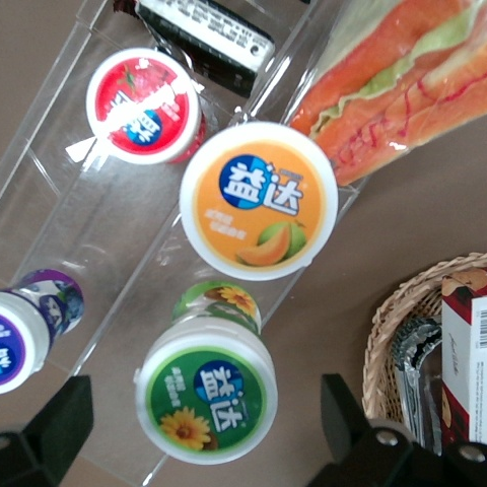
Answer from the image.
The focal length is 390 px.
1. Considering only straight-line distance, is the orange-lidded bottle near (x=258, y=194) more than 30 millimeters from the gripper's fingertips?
Yes
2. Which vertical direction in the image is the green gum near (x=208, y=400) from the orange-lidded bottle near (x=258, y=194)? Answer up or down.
Down
